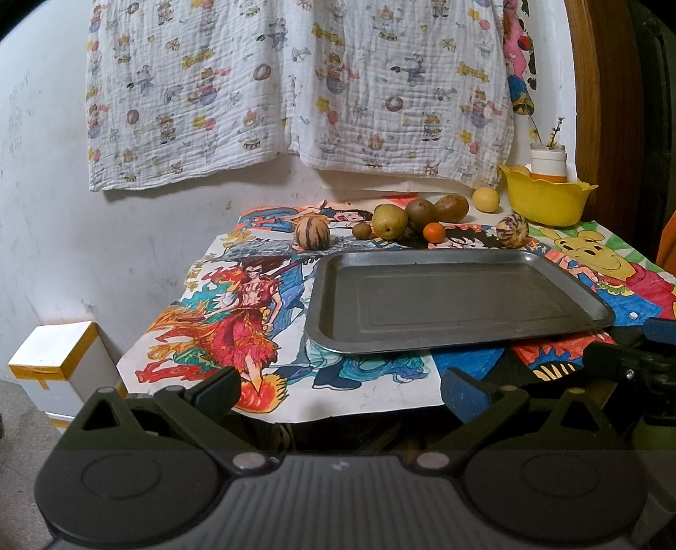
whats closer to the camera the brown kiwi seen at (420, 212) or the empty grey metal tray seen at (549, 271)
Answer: The empty grey metal tray.
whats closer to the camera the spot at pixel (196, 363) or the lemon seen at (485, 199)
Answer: The spot at pixel (196, 363).
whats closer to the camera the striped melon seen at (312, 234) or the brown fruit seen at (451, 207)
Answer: The striped melon.
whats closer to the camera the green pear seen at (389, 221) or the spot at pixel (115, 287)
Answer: The green pear seen at (389, 221).
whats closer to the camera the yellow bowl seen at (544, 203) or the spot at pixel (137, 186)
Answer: The yellow bowl seen at (544, 203).
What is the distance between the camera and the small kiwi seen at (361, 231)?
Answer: Around 0.467 meters.
